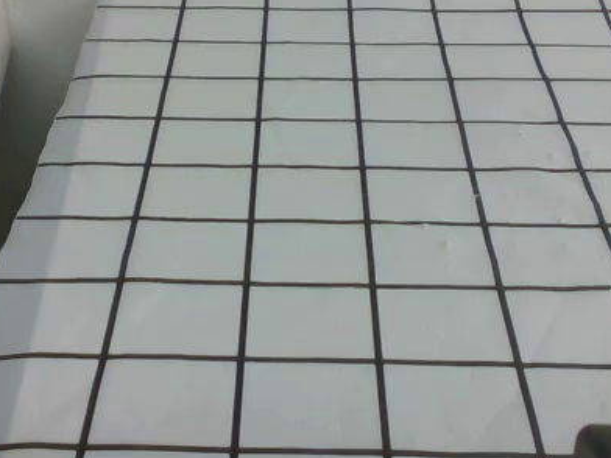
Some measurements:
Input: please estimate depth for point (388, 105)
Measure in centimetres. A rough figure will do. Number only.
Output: 47
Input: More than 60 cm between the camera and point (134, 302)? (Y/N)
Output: N
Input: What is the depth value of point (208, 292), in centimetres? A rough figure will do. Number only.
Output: 36
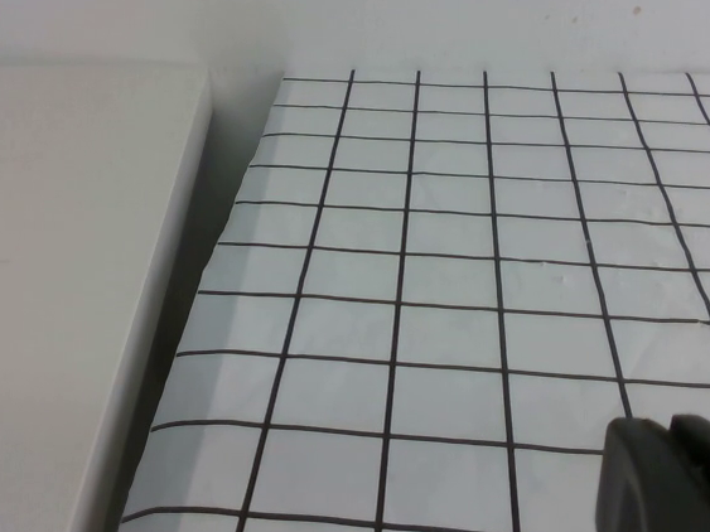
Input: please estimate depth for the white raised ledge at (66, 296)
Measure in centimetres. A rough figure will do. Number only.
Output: 38
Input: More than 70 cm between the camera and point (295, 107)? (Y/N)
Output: N
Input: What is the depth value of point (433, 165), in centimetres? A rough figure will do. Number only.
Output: 47
